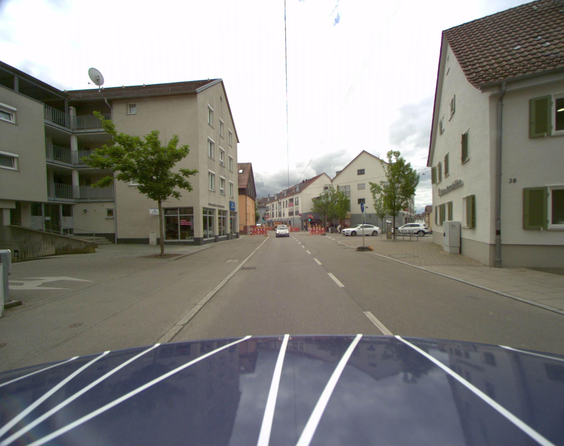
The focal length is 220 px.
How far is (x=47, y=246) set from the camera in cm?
1233

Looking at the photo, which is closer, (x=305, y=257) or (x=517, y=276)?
(x=517, y=276)

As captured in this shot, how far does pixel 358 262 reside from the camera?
9.87 metres

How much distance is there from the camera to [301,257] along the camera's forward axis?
465 inches

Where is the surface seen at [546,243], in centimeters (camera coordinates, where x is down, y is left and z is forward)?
(56, -730, 572)

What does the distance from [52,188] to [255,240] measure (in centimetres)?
1693

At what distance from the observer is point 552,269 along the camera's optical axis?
224 inches

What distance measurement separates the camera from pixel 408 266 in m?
8.61

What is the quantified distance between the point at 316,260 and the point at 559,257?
775 centimetres

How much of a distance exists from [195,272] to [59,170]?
17840mm

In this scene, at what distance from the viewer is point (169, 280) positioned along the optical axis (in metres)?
6.88

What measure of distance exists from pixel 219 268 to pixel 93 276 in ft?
13.1

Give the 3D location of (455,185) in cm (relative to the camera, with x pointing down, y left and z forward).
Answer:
(-171, -803, 976)

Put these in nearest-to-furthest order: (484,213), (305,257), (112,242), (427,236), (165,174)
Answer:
(484,213)
(165,174)
(305,257)
(112,242)
(427,236)

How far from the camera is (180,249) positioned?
14.9 meters

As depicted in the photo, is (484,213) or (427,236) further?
(427,236)

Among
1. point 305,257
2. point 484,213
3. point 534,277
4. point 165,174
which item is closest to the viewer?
point 534,277

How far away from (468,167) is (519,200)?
7.36 ft

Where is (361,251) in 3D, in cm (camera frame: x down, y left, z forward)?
(181, -505, 1350)

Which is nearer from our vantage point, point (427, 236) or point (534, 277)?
point (534, 277)

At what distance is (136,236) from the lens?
16717mm

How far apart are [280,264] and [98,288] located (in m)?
5.89

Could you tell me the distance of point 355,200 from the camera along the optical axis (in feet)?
135
